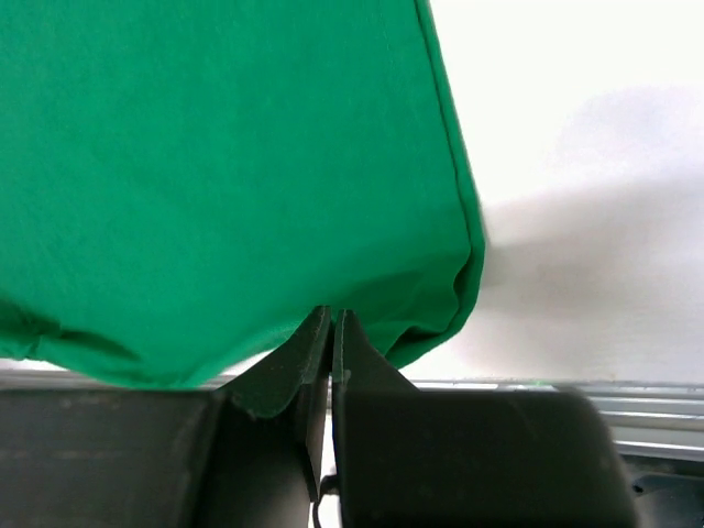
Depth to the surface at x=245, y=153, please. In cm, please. 21.6 centimeters
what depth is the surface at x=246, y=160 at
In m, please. 0.218 meters
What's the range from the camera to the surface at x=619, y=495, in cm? 3.0 centimeters
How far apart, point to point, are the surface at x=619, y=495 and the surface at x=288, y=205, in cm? 20.7 centimeters
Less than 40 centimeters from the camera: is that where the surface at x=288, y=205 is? yes
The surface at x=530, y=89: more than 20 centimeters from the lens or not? no
